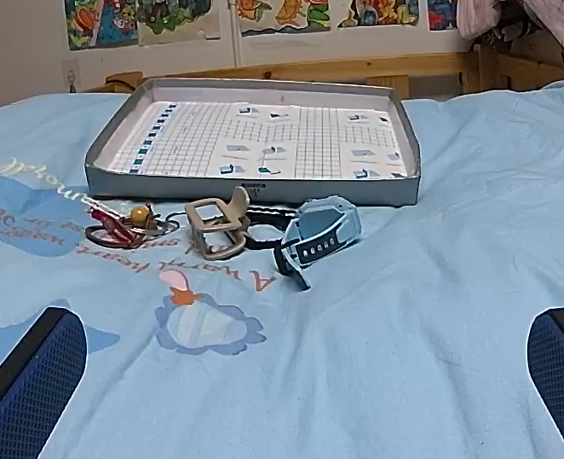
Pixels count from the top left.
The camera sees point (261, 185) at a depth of 512 millimetres.
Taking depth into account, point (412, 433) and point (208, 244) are 254 millimetres apart.
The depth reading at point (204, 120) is 673 millimetres.
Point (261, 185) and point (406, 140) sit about 203 millimetres from each other.
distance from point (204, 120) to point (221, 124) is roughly 25 millimetres
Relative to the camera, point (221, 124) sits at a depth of 669 millimetres.
